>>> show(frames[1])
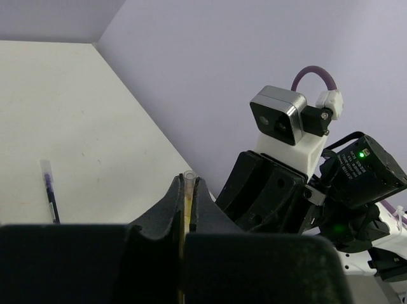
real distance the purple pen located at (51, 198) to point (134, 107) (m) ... 0.384
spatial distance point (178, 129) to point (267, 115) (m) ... 0.611
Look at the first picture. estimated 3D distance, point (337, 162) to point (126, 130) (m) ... 0.538
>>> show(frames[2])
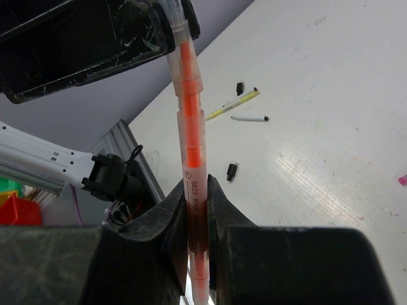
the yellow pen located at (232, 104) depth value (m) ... 0.572
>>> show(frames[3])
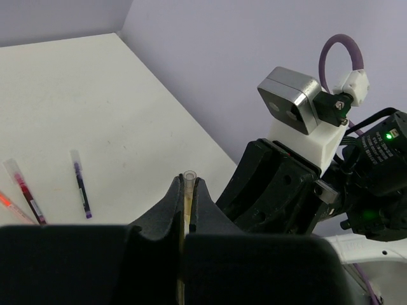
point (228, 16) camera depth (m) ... 0.628
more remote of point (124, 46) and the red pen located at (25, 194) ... point (124, 46)
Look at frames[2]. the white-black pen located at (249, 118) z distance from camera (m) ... 0.532
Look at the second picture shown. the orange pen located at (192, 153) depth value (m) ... 0.101
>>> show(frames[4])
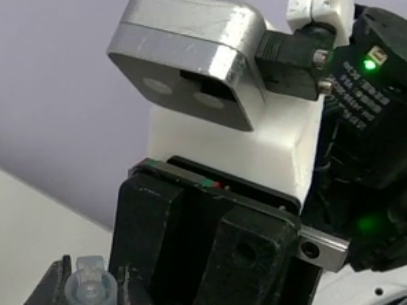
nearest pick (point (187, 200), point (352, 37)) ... point (187, 200)
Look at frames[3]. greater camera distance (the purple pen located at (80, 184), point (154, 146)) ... point (154, 146)
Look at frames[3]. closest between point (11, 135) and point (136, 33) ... point (11, 135)
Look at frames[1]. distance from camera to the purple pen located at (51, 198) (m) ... 0.420
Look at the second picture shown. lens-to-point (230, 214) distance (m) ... 0.090
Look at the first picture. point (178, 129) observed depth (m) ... 0.801
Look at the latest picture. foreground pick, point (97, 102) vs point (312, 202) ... point (312, 202)
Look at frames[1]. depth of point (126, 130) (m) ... 0.660
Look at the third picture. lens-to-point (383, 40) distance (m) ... 0.510
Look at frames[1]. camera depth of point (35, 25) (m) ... 0.556
